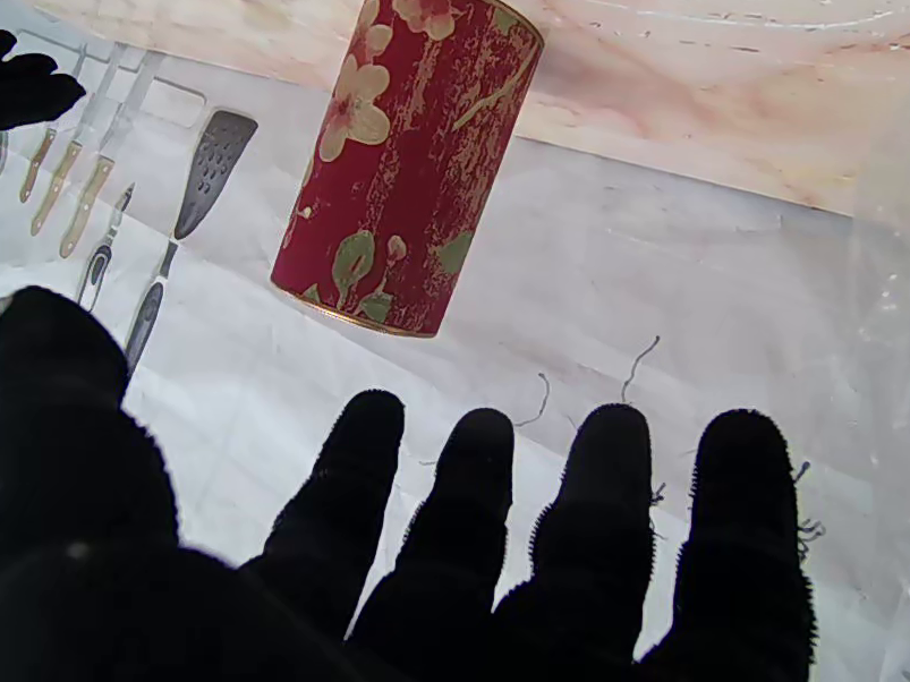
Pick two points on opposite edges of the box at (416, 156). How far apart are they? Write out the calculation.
True size ≈ 9.5 cm
Opposite edges: (321, 123), (493, 183)
Apparent size = √((493 − 321)² + (183 − 123)²) = 182 px
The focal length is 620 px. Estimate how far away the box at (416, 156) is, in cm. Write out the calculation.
Distance from the camera = focal length × true size ÷ apparent size = 620 × 9.5 ÷ 182 = 32.4 cm
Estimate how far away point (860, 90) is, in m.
0.259
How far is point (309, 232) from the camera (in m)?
0.315
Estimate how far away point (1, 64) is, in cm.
43.2
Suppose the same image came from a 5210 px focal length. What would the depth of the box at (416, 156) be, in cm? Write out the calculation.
Distance from the camera = focal length × true size ÷ apparent size = 5210 × 9.5 ÷ 182 = 272.0 cm
